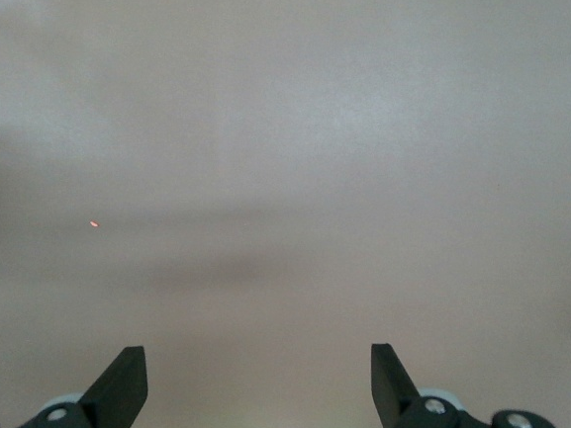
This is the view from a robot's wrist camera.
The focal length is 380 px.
- Where along the depth axis is pixel (2, 381), counting from the camera? Report lengths in inches.
- Approx. 28.8 inches
- Where along the depth axis is pixel (480, 294), counting from the camera? Report lengths in inches.
- Approx. 26.4 inches
- Where along the depth axis is pixel (38, 277), counting from the camera? Report lengths in inches.
- Approx. 27.3 inches
- Where along the depth axis is pixel (309, 341), counting from the camera? Report lengths in inches.
- Approx. 27.4 inches
- Where along the depth axis is pixel (202, 223), counting from the camera? Report lengths in inches.
- Approx. 26.3 inches
- Where along the depth axis is pixel (88, 137), counting from the camera? Report lengths in inches.
- Approx. 25.5 inches
